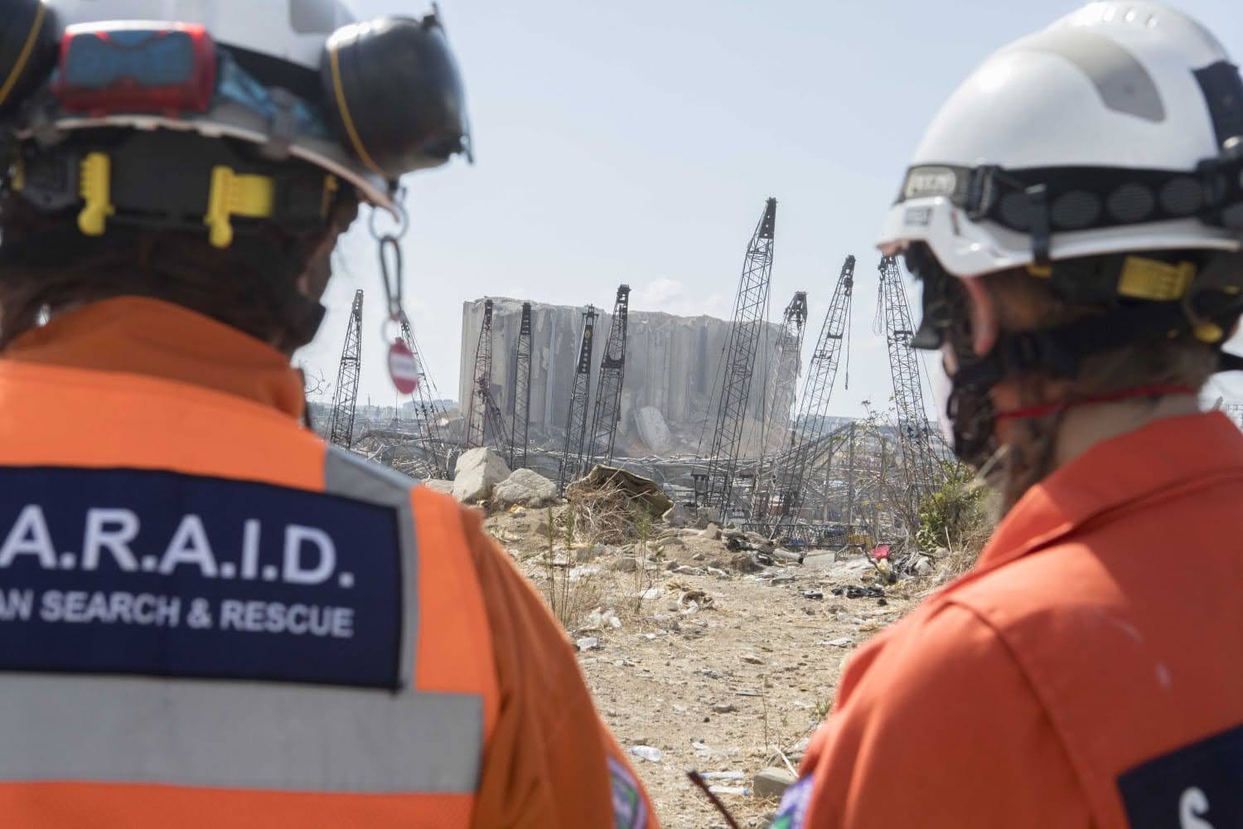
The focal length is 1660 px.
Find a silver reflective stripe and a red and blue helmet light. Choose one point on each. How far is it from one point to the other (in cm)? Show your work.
Silver reflective stripe: at (393, 496), depth ~ 86.4 cm
Red and blue helmet light: at (136, 69), depth ~ 91.9 cm
Difference in the image plane ~ 27.7 cm
Depth difference = 91.9 - 86.4 = 5.5 cm
Total distance = sqrt(difference in the image plane**2 + depth difference**2) = sqrt(27.7**2 + 5.5**2) = 28.2 cm
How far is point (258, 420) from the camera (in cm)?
85.5
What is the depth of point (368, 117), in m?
0.983
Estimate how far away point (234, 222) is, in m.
0.923
